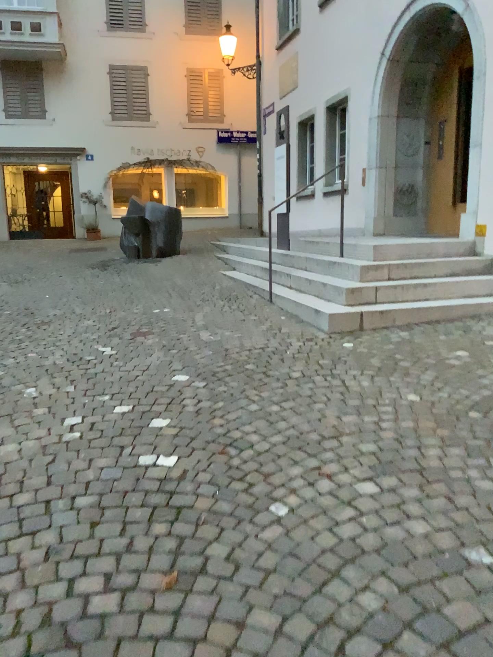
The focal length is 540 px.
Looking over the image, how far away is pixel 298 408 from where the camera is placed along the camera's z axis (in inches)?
127

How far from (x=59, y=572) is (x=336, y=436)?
150 cm

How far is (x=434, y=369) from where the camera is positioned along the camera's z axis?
378 cm

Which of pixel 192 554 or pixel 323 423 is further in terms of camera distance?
pixel 323 423

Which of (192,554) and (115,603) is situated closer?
(115,603)

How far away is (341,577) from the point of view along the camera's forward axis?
1839 millimetres

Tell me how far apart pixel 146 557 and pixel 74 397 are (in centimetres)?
168

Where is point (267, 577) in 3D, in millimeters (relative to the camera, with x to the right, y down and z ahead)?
(74, 872, 1850)

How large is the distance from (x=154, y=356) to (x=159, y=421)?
1.20m

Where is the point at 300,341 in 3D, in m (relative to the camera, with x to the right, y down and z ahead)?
(0.46, 0.17, 4.53)

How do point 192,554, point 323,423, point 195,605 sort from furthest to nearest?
point 323,423, point 192,554, point 195,605

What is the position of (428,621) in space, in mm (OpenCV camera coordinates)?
(553, 904, 1639)

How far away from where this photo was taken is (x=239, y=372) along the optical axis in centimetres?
386

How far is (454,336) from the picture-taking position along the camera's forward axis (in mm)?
4531

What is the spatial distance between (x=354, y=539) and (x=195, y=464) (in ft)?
2.85

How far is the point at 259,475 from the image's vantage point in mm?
2496

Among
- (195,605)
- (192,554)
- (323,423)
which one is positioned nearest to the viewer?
(195,605)

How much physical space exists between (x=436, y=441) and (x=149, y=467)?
4.71 feet

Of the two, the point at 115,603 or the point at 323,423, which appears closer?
the point at 115,603

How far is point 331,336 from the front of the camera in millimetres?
4645

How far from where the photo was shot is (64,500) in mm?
2295

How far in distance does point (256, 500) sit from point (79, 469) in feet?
2.83

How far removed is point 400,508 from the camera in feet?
7.23
